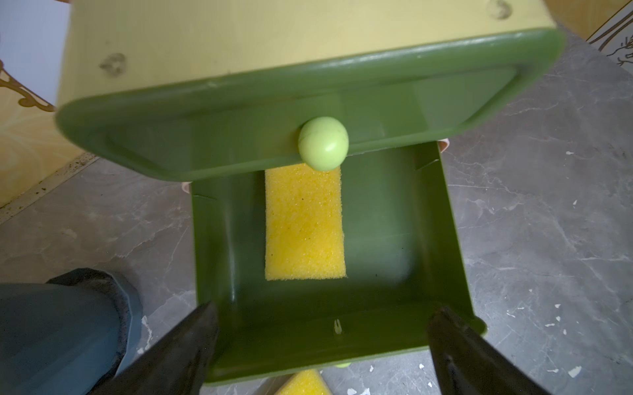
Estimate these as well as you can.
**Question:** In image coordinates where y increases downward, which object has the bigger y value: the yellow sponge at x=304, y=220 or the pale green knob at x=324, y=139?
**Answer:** the yellow sponge

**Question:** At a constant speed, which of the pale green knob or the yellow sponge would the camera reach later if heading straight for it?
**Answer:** the yellow sponge

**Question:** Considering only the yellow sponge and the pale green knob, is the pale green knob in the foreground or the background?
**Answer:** the foreground

